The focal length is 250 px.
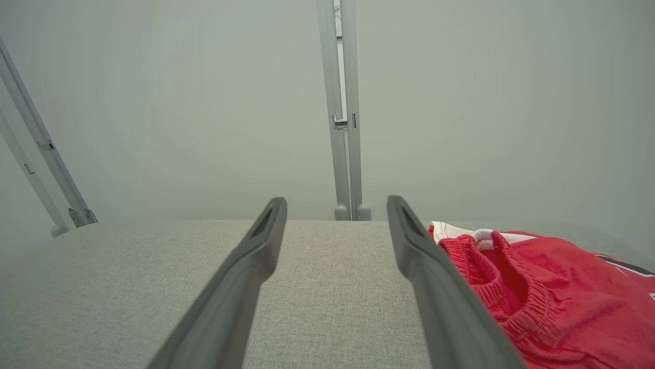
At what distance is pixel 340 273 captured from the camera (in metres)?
0.325

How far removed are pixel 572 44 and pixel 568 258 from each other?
1.750 feet

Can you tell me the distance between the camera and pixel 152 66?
2.204ft

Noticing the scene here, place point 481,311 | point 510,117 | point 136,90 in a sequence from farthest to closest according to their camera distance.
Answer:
1. point 136,90
2. point 510,117
3. point 481,311

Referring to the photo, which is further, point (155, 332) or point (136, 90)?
point (136, 90)

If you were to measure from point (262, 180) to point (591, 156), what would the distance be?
859mm

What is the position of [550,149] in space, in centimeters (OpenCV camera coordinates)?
(54.2, -8.1, 59.8)

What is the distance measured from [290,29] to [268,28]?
0.052 metres

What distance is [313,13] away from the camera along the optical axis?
556 millimetres

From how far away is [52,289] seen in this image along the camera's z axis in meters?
0.346

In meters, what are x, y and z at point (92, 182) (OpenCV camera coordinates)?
(-0.850, -0.004, 0.882)

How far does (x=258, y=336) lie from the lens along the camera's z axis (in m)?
0.254

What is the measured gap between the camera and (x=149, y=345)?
255 millimetres

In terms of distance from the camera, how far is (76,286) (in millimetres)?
348

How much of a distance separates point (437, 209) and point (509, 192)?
0.183 metres

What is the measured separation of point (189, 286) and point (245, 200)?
49.4 centimetres

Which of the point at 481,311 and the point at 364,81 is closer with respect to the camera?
the point at 481,311

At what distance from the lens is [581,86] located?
0.533 metres

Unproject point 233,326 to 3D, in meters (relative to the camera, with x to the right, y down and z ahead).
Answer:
(-0.023, 0.035, 0.061)

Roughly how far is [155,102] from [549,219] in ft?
3.764

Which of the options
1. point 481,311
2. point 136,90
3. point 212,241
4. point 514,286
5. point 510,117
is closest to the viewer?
point 481,311

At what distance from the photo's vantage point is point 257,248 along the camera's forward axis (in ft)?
0.270

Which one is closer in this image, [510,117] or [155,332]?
[155,332]
